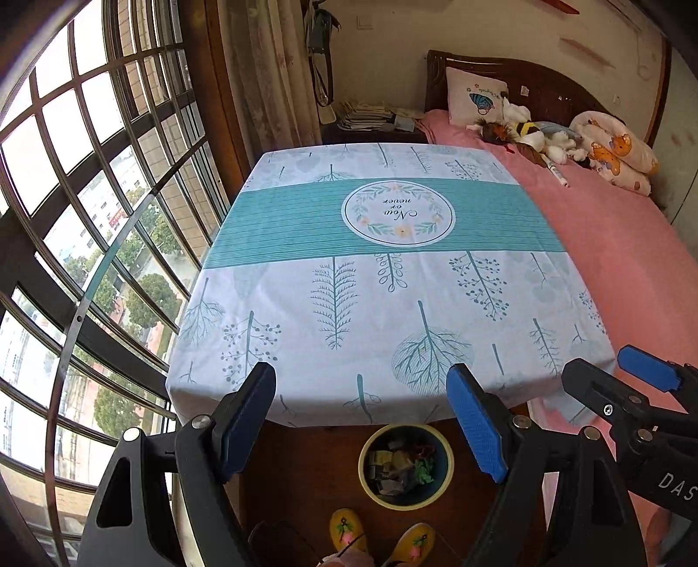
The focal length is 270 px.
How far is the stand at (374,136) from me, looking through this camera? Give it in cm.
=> approx. 117.0 centimetres
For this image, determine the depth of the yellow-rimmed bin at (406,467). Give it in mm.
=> approx. 670 millimetres
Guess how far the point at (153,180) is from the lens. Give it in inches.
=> approx. 19.4 inches
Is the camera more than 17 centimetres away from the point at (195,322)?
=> yes
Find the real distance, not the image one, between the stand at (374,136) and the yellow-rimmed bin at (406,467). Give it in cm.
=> approx. 140.8 centimetres
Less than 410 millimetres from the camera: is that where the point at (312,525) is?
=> no
